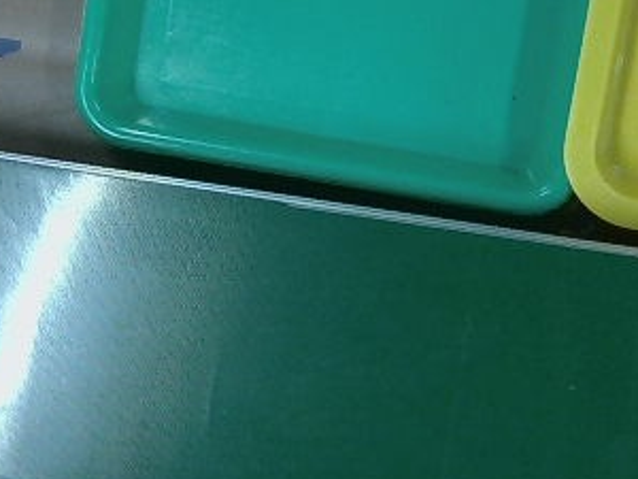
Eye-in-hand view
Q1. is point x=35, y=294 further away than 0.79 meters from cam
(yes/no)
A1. no

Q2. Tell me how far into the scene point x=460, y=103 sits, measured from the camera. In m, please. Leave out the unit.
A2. 0.491

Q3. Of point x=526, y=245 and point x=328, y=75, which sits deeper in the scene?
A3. point x=328, y=75

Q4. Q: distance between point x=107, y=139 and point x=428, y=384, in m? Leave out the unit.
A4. 0.196

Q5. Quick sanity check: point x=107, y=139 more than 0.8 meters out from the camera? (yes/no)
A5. no

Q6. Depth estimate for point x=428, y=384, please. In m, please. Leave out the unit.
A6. 0.441

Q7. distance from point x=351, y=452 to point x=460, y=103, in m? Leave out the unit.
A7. 0.177

